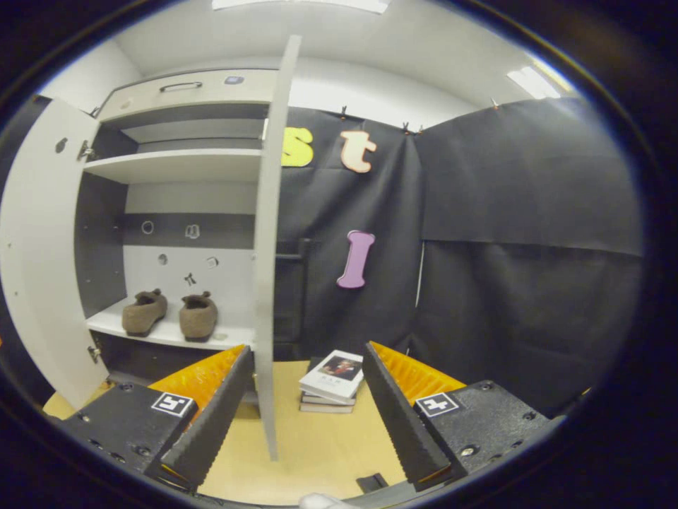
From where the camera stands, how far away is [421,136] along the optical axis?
114.9 centimetres

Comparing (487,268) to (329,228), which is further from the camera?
(329,228)

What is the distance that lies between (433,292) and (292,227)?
2.593 ft

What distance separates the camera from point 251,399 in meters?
0.422

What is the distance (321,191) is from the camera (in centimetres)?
101.1

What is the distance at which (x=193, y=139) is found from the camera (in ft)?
1.791

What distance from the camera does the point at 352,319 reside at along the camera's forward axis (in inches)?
42.65

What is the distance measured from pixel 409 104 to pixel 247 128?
4.252 feet

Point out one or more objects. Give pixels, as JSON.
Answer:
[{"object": "wooden floor", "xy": [318, 439]}]

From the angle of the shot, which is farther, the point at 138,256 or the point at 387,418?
the point at 138,256

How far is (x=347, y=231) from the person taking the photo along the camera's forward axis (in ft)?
3.481

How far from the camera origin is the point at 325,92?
1015 millimetres

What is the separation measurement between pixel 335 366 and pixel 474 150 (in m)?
1.209

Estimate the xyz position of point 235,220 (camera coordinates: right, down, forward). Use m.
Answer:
(-0.320, -0.124, 0.645)

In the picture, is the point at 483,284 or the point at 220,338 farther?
the point at 483,284

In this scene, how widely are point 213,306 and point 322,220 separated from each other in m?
0.662

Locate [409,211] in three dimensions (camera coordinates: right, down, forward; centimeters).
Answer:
(38.0, -26.0, 114.7)

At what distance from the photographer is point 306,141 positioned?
3.228 ft
